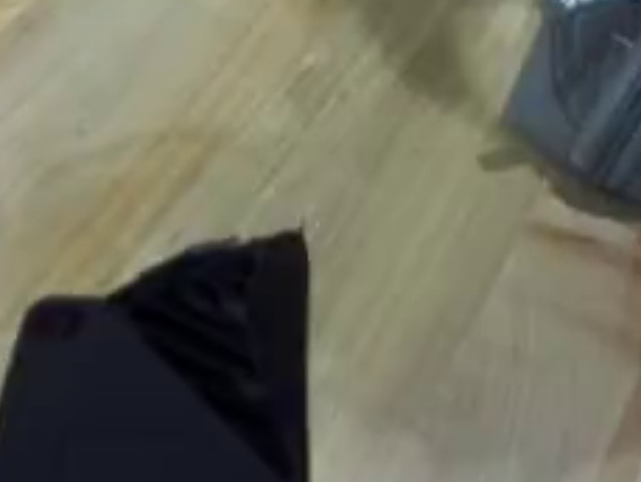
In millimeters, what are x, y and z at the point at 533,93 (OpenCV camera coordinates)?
(64, -45, 306)

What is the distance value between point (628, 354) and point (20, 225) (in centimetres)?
17.4

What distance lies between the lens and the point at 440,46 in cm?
33.9

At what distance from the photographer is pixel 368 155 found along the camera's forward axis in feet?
1.026

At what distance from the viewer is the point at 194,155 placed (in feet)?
1.017

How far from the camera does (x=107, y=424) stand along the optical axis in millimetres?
117

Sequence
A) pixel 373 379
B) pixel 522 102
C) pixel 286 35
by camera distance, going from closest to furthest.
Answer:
pixel 373 379
pixel 522 102
pixel 286 35

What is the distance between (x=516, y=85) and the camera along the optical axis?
31.9cm

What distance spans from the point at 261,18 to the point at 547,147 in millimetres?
108

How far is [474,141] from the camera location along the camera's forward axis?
1.040 ft

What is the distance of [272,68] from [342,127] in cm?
3.3

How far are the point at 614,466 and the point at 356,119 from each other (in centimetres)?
12.8

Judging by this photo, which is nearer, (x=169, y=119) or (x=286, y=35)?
(x=169, y=119)

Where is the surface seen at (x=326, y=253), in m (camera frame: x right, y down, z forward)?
(0.002, 0.003, 0.292)

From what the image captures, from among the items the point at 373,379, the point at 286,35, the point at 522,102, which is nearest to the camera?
the point at 373,379

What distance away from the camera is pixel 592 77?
0.906ft

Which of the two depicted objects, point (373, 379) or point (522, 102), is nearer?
point (373, 379)

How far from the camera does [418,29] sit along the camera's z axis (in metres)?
0.344

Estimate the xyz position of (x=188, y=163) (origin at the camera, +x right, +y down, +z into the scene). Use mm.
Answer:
(-40, -24, 308)

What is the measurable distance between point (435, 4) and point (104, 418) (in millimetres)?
262

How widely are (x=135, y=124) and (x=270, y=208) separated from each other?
0.173 feet

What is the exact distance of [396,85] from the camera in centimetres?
32.8
